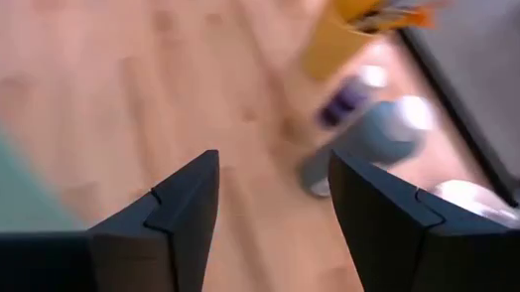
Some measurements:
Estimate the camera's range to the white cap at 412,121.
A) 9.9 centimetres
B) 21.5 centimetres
B

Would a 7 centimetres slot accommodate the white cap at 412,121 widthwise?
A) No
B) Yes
B

